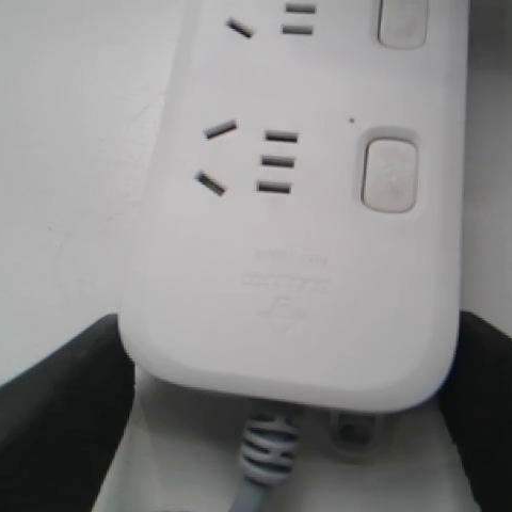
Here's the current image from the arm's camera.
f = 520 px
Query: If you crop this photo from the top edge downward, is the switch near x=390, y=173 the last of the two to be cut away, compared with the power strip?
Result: no
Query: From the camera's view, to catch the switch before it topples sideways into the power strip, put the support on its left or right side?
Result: left
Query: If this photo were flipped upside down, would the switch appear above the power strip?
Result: no
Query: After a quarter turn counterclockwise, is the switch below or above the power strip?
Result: above
